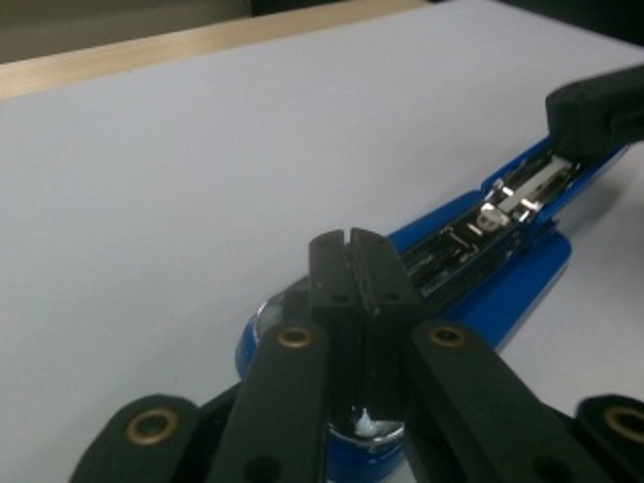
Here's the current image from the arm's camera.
Next, the distance between point (429, 455) and point (135, 252). (in cm) Reply in plain English.
Answer:
About 13.0 cm apart.
Compute the norm of the vector from point (552, 75) to the stapler located at (500, 292). (in cm) Reply in plain English.
Answer:
That's roughly 26.5 cm.
how far apart point (381, 37) and point (556, 117)
(in cm) Reply in plain English.
Answer:
About 23.3 cm apart.
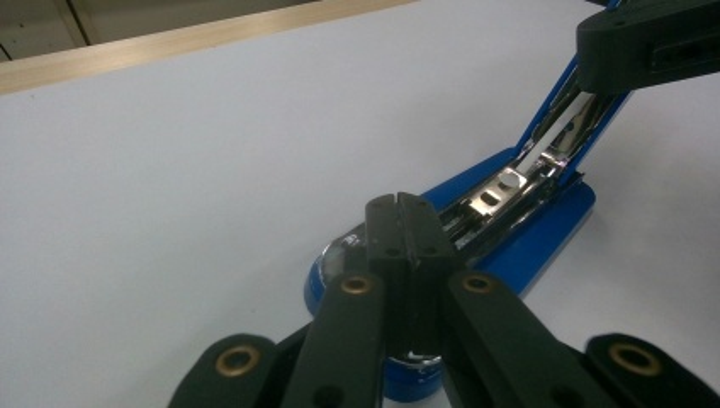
Next, the distance between the white desk located at (187, 170) and the blue stapler located at (508, 221). (in cm) Reply in plain English.
Answer:
About 14.3 cm apart.
Compute the norm of the vector from point (202, 228) to point (114, 313). (in cm) Reply in plain English.
Answer:
That's roughly 4.3 cm.
how far apart point (359, 238) and point (9, 291)
(in cm) Reply in plain English.
Answer:
About 12.2 cm apart.
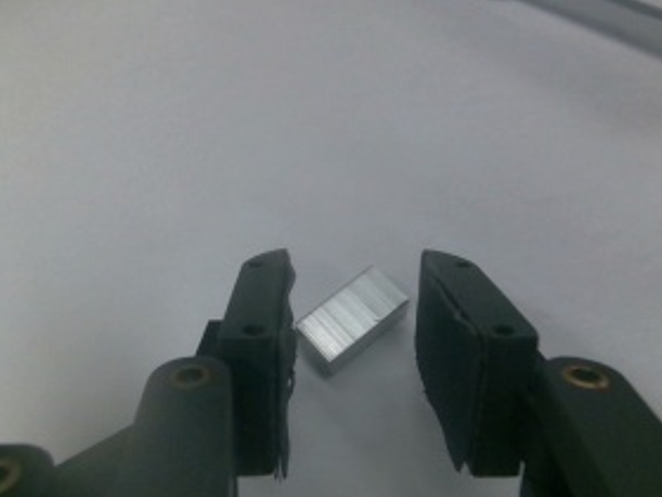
Next, the distance between the staples located at (351, 320) and point (190, 242). (in cm) Reply in plain English.
Answer:
About 5.2 cm apart.
Compute the norm of the vector from point (3, 368) to point (504, 140). (in cm) Reply in plain English.
Answer:
That's roughly 14.9 cm.
how far apart point (76, 230) and point (599, 119)
(in cm) Reply in plain English.
Answer:
About 15.8 cm apart.
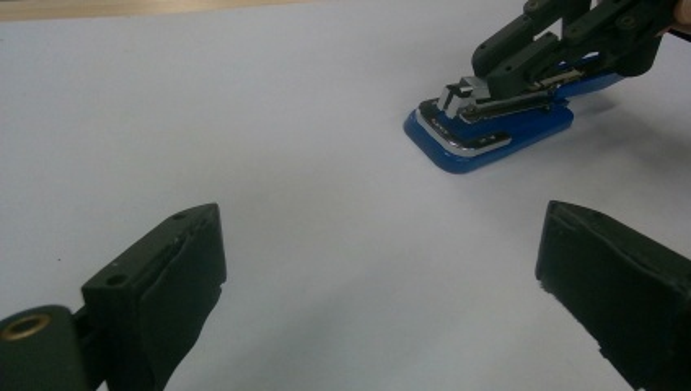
Next, the distance between point (563, 83) and the stapler located at (489, 139). (in cm) Reply in plain English.
Answer:
About 8.5 cm apart.
Compute the norm of the vector from point (330, 100) to point (590, 26). (in cm) Reply in plain English.
Answer:
That's roughly 16.0 cm.
how far apart point (492, 103) and point (448, 258)
(in cm) Reply in plain English.
Answer:
About 11.1 cm apart.
